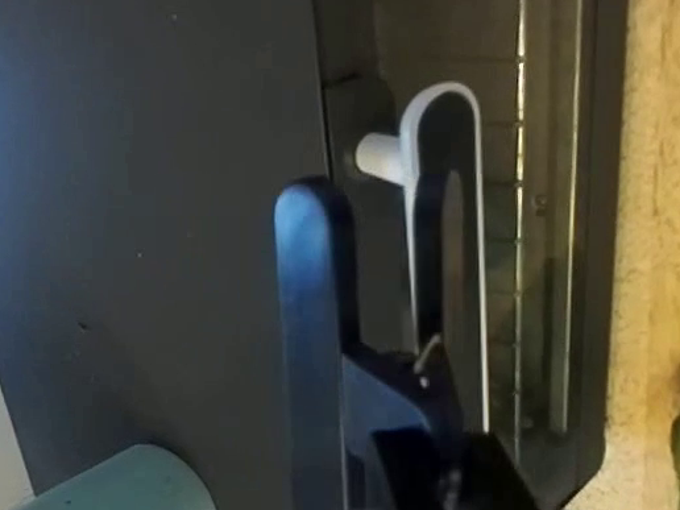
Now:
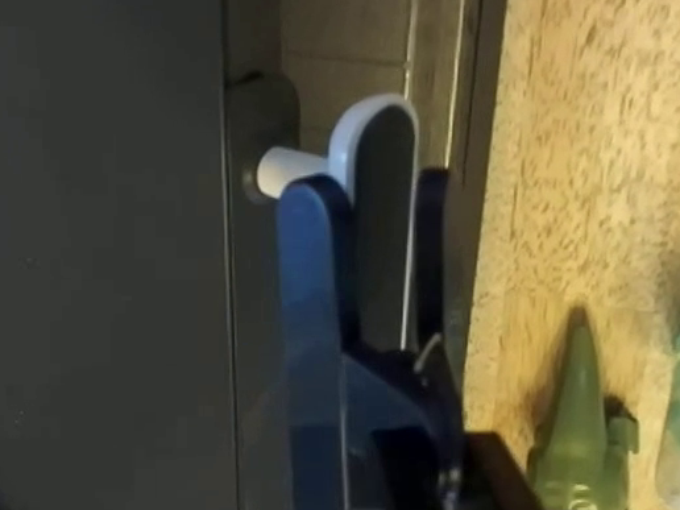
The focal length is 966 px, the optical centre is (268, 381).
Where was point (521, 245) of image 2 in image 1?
[664, 222]
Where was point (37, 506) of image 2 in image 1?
[205, 442]
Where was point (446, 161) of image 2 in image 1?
[574, 146]
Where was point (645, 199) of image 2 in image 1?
out of view
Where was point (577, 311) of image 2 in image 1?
out of view
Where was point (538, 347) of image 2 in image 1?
out of view
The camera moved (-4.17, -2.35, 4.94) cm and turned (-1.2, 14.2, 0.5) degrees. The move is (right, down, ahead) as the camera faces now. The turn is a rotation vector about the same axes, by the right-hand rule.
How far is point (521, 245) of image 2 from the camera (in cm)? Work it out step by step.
Match in image 1: (664, 222)
Lens distortion: small
With the camera's turn undone = (664, 222) rotated by (1.2, -14.2, -0.5) degrees = (405, 210)
Shift in x = 405 - 521 = -116 px
Pixels from centre = 405 - 268 = 137 px
Depth = (focal length · move right - pixels from centre · move ahead) / shift = (966 · (-4.17) - 137 · 4.94) / (-116) = (-4028.22 - 676.78) / (-116) = -4705 / (-116) = 40.6 cm
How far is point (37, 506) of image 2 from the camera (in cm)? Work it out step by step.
Match in image 1: (205, 442)
Lens distortion: small
With the camera's turn undone = (205, 442) rotated by (1.2, -14.2, -0.5) degrees = (-44, 426)
Shift in x = -44 - 37 = -81 px
Pixels from centre = -44 - 268 = -312 px
Depth = (focal length · move right - pixels from centre · move ahead) / shift = (966 · (-4.17) - (-312) · 4.94) / (-81) = (-4028.22 - (-1541.28)) / (-81) = -2486.94 / (-81) = 30.7 cm
